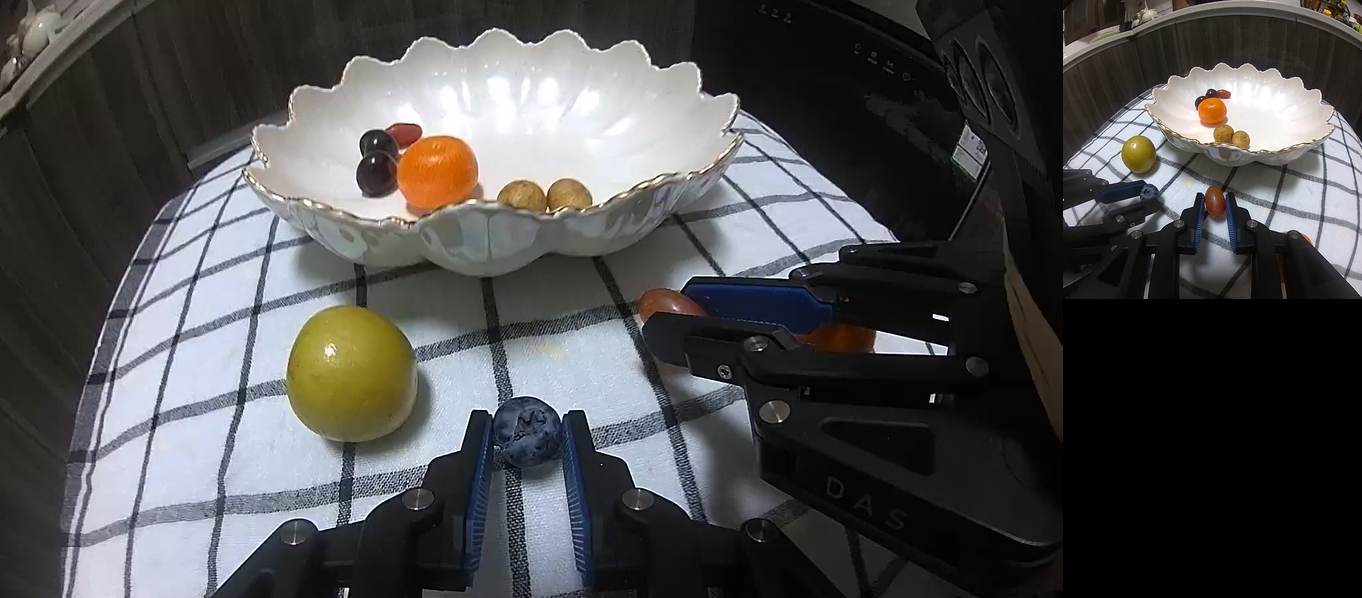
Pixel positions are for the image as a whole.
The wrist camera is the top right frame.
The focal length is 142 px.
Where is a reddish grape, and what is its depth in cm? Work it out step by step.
Position in the image: (1215, 201)
Opposite edges: (1211, 185), (1218, 216)
Apparent size = sqrt((1218 - 1211)^2 + (216 - 185)^2) = 32 px
True size ≈ 2.8 cm
Depth = focal length * true size / apparent size = 142 * 2.8 / 32 = 12.4 cm
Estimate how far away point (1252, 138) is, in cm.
19.5
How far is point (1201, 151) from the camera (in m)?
0.131
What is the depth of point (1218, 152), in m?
0.110
